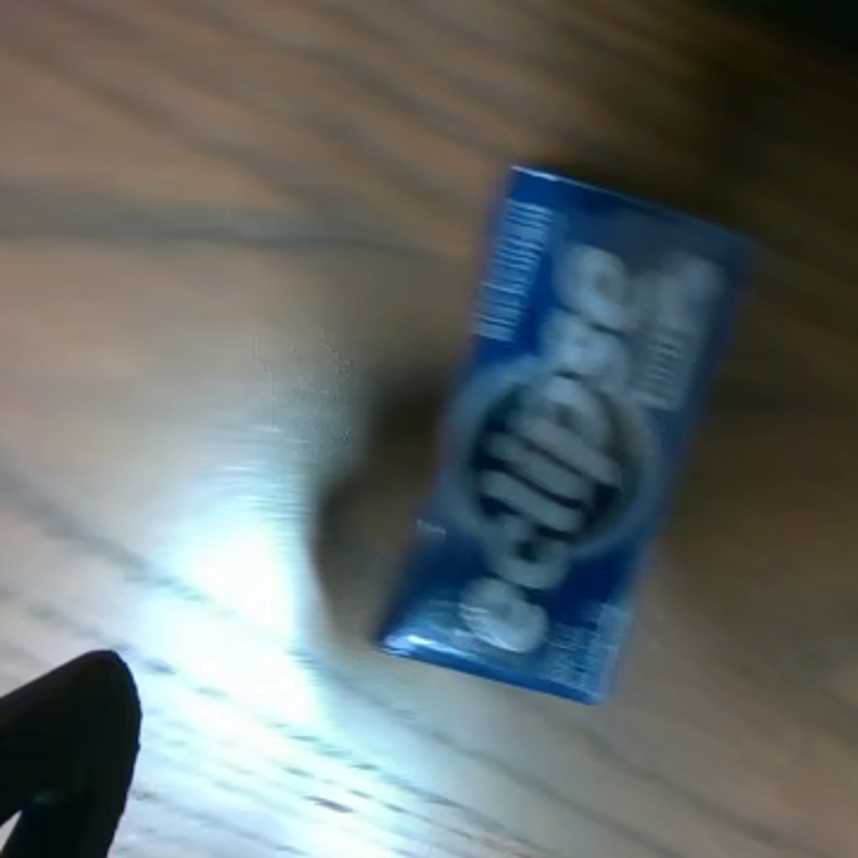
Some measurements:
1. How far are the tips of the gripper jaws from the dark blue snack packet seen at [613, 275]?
roughly 6.2 centimeters
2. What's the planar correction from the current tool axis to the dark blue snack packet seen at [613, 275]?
right: 1.7 centimeters, then up: 4.4 centimeters
